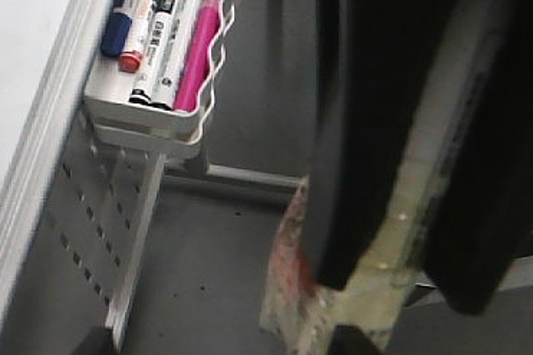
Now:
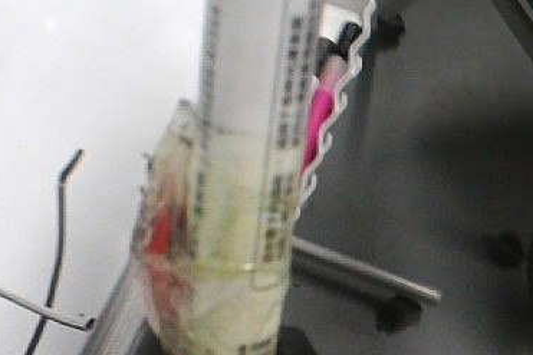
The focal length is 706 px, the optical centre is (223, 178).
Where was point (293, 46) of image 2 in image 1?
moved
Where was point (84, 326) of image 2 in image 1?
out of view
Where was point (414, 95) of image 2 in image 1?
hidden
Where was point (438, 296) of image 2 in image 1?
hidden
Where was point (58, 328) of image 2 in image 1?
out of view
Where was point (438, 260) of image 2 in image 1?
hidden
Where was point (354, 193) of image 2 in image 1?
[279, 114]
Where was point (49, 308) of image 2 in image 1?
out of view
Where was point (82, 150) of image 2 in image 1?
out of view
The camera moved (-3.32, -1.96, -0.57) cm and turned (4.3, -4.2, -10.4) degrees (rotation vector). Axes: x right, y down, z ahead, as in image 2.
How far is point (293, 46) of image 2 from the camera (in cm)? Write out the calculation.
Match in image 1: it moved, so can't triangulate
Depth by eye ≈ 7.8 cm
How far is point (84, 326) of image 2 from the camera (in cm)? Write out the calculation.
Match in image 1: out of view, so can't triangulate
Depth by eye ≈ 28.6 cm
